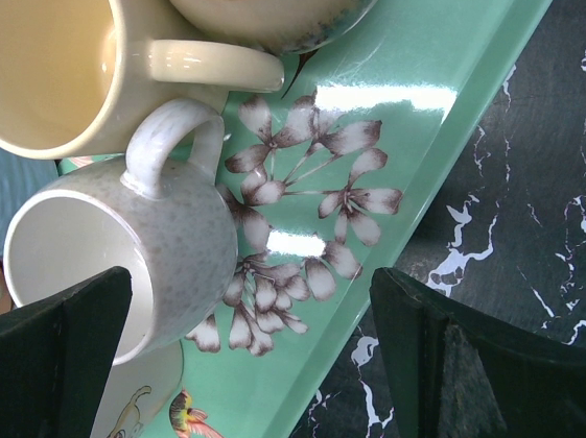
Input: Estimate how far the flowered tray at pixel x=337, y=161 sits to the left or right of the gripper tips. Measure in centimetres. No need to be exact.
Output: Something like 4 cm right.
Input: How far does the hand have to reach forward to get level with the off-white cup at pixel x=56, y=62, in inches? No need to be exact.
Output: 4 in.
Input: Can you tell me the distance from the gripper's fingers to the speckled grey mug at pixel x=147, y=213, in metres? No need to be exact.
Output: The gap is 0.05 m.
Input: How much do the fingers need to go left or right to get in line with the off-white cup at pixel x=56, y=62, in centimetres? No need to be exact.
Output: For the off-white cup at pixel x=56, y=62: 9 cm left.
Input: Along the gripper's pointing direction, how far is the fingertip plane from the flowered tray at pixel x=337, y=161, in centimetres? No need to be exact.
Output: About 8 cm, forward only.
